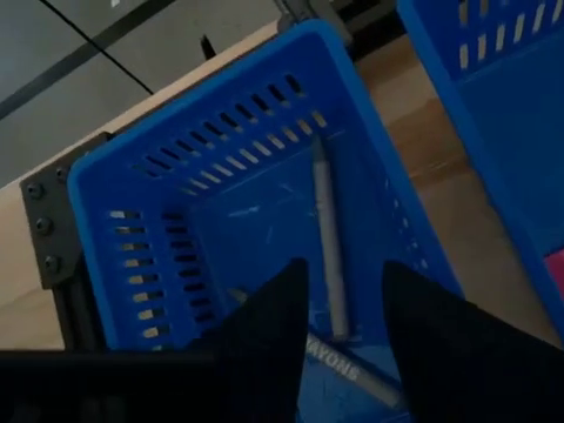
Of the two, the grey stick near (x=327, y=235) and the surface at (x=361, y=91), which one is farther back?
Checking the grey stick near (x=327, y=235) against the surface at (x=361, y=91), the farther from the camera turns out to be the grey stick near (x=327, y=235).

how far is the crayon near (x=338, y=361) from the grey stick near (x=327, y=235) in real life
Going straight from the grey stick near (x=327, y=235) to the crayon near (x=338, y=361) covers 51 millimeters.

Quick one: depth of the crayon near (x=338, y=361)?
Relative to the camera, the crayon near (x=338, y=361) sits at a depth of 152 millimeters.

Tell me which of the surface at (x=375, y=202) and the surface at (x=276, y=82) sits nearer to the lens.
Between the surface at (x=375, y=202) and the surface at (x=276, y=82), the lens is nearest to the surface at (x=276, y=82).

Depth to the surface at (x=286, y=120), please.
By my estimate, the surface at (x=286, y=120) is 153 millimeters from the camera.

Farther one, the surface at (x=75, y=192) or the surface at (x=47, y=222)?
Comparing the surface at (x=47, y=222) and the surface at (x=75, y=192), the more distant object is the surface at (x=47, y=222).

Is the surface at (x=255, y=354) in excess of 90 millimeters from the lens? (Y/N)
N

